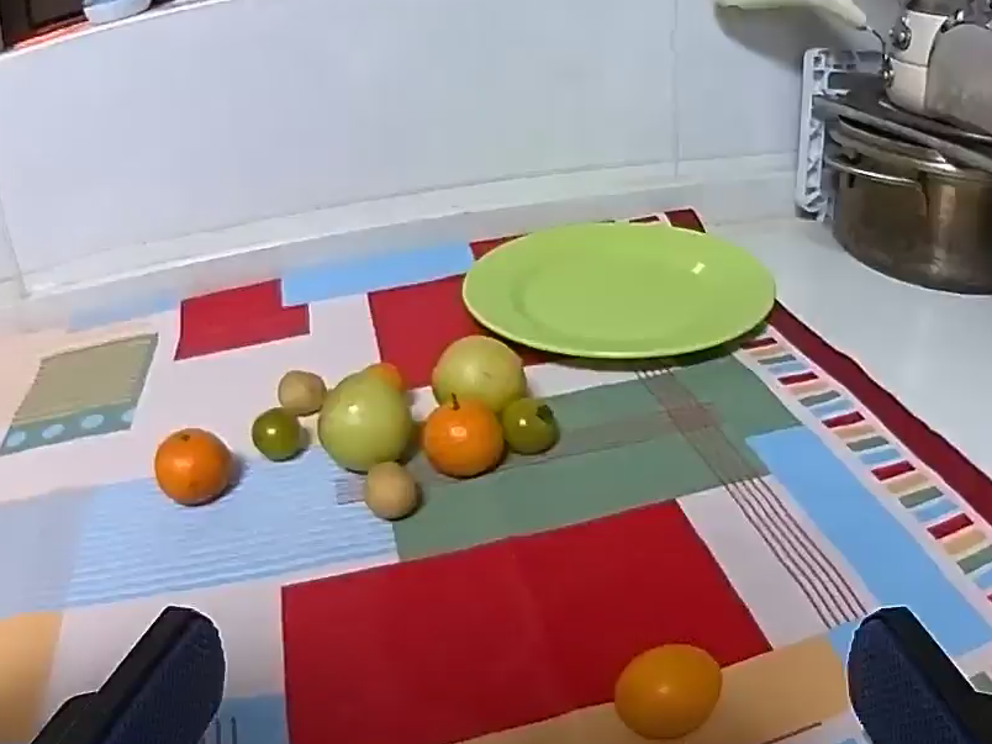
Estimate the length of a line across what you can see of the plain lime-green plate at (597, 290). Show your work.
Actual size ≈ 21.8 cm
Edge pixels: (463, 291), (774, 291)
Apparent size = 774 − 463 = 311 px
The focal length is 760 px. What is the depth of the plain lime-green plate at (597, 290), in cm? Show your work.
Distance = focal length × actual size ÷ apparent size = 760 × 21.8 ÷ 311 = 53.3 cm
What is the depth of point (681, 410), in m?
0.43
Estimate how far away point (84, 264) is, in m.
0.55
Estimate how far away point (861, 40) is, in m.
0.64
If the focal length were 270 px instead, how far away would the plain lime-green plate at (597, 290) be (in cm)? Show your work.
Distance = focal length × actual size ÷ apparent size = 270 × 21.8 ÷ 311 = 18.9 cm
